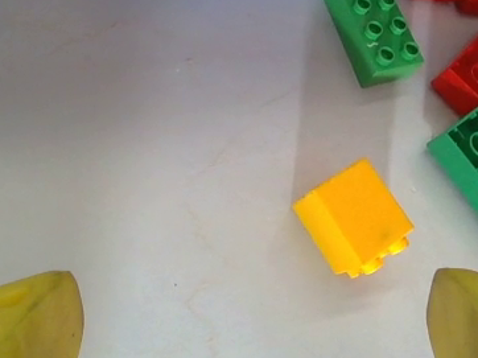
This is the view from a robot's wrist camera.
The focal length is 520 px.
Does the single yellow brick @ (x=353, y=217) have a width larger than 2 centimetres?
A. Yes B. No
A
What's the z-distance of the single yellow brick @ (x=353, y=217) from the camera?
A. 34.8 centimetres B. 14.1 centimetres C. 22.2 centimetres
C
